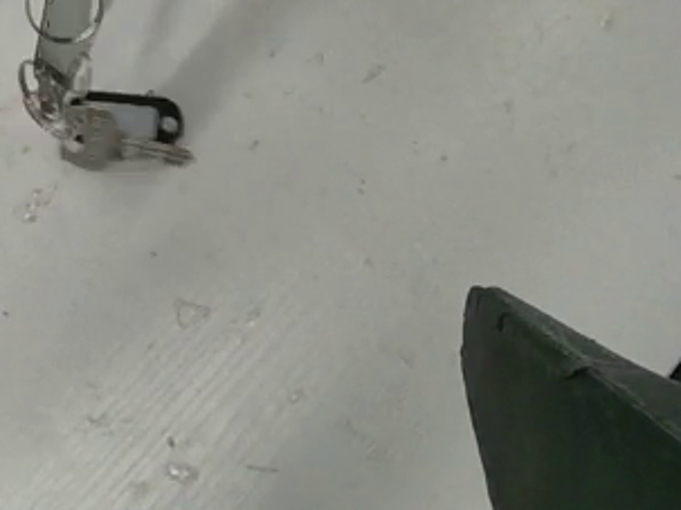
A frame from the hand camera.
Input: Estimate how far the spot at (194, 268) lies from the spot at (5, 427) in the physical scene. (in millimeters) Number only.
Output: 95
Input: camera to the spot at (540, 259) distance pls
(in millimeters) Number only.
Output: 380
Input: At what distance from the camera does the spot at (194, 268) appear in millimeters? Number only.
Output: 378
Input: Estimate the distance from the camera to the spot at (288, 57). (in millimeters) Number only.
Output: 401
